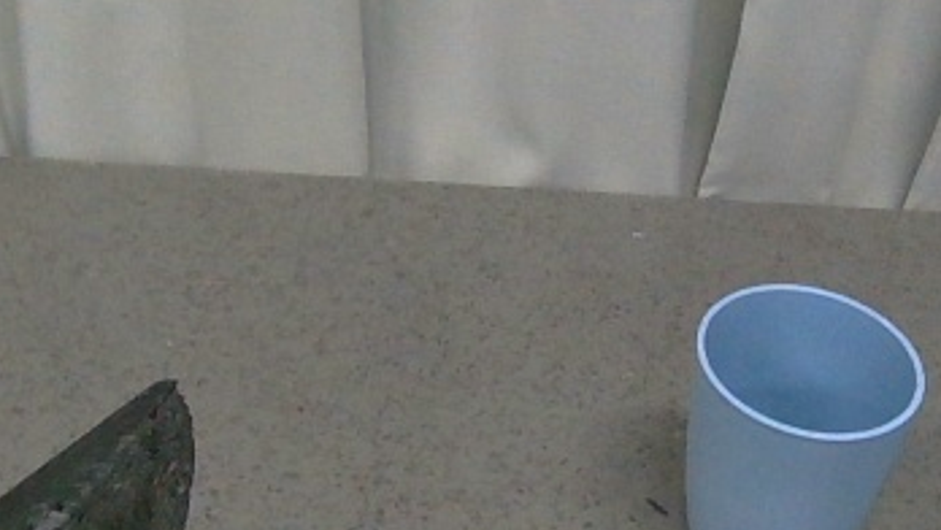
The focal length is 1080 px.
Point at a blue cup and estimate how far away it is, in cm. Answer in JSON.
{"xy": [804, 436], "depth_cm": 33.7}
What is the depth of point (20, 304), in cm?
53.8
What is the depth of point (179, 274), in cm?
56.3
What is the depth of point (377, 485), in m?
0.448
